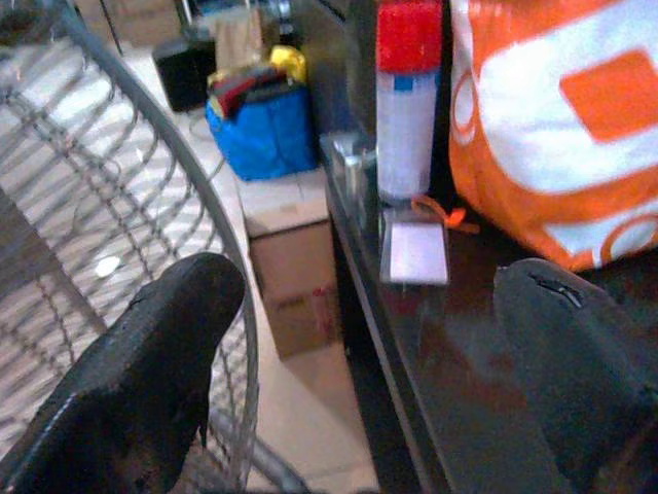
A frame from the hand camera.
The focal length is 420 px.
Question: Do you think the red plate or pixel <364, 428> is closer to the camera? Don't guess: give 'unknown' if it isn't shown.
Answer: unknown

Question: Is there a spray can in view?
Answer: yes

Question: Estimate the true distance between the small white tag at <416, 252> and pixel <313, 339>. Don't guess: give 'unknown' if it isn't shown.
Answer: 620 mm

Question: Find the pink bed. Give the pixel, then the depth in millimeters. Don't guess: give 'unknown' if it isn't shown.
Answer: unknown

